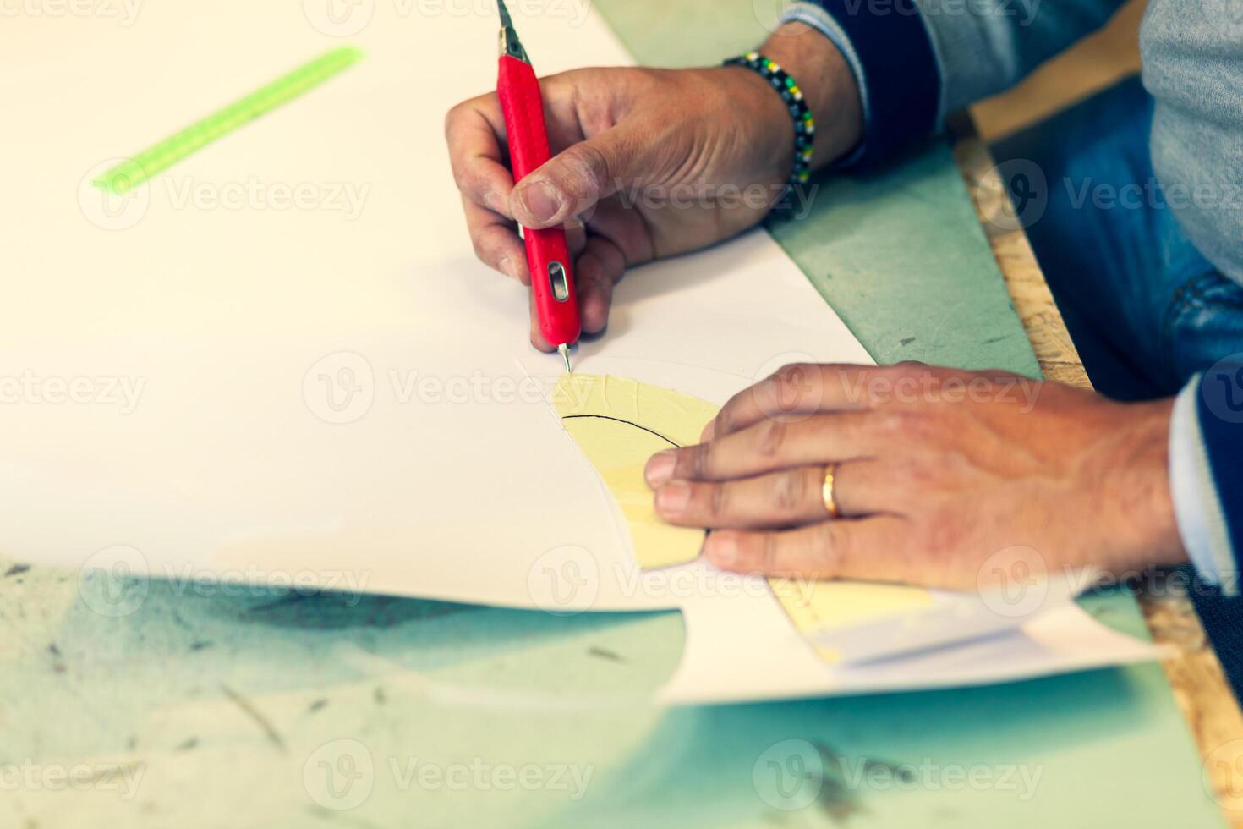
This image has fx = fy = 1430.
Relative to the camera, the red plastic knife handle sits at a depth of 49.3 cm.
Relative to the camera, the surface at 977,625 sits at a depth of 39.1 cm.
Relative to the camera, the beaded bracelet seen at 795,111 sits at a depth of 54.6 cm.
Relative to the camera, the surface at 193,135 sits at a depth of 58.0 cm.
Relative to the camera, the surface at 90,325 sits at a depth of 50.5 cm.
